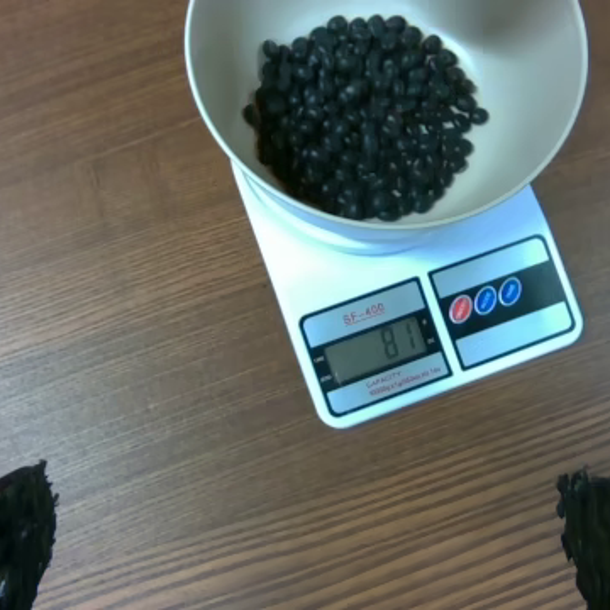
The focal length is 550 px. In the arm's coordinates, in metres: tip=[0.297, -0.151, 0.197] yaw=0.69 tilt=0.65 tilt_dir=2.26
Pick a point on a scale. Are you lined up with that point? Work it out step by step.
Scale: at (427, 312)
Going straight down, the gripper lands at: (319, 443)
Gap right in the image ≈ 0.057 m
Gap up in the image ≈ 0.069 m
Image right, in the arm's axes = (cos(yaw), sin(yaw)) = (cos(0.69), sin(0.69)) = (0.771, 0.637)
Image up, in the arm's axes = (-sin(yaw), cos(yaw)) = (-0.637, 0.771)
Move = gap right × image right + gap up × image up = 0.057 × (0.771, 0.637) + 0.069 × (-0.637, 0.771) = (0.000, 0.090) m
Goal = tip + move = (0.297, -0.151) + (0.000, 0.090) = (0.297, -0.061) m
Distance to move = √(0.000² + 0.090²) = 0.090 m
Lined up (within 0.02 m)? 0.090 ≥ 0.02, so no
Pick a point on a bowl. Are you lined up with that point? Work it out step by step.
Bowl: at (517, 39)
Going straight down, the gripper lands at: (319, 443)
Gap right in the image ≈ 0.094 m
Gap up in the image ≈ 0.194 m
Image right, in the arm's axes = (cos(yaw), sin(yaw)) = (cos(0.69), sin(0.69)) = (0.771, 0.637)
Image up, in the arm's axes = (-sin(yaw), cos(yaw)) = (-0.637, 0.771)
Move = gap right × image right + gap up × image up = 0.094 × (0.771, 0.637) + 0.194 × (-0.637, 0.771) = (-0.051, 0.209) m
Goal = tip + move = (0.297, -0.151) + (-0.051, 0.209) = (0.246, 0.058) m
Distance to move = √((-0.051)² + 0.209²) = 0.215 m
Lined up (within 0.02 m)? 0.215 ≥ 0.02, so no
